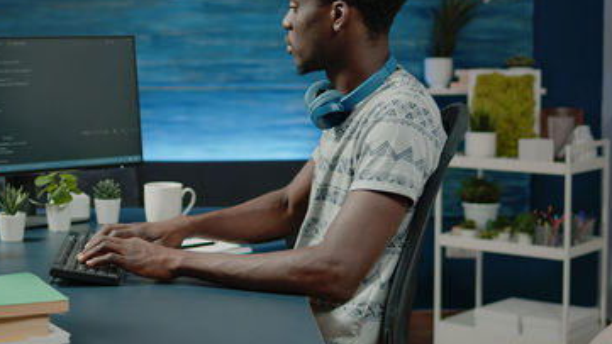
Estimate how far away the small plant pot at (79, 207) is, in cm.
225.6
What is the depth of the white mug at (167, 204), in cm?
214.8
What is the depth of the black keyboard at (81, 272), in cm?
163.7
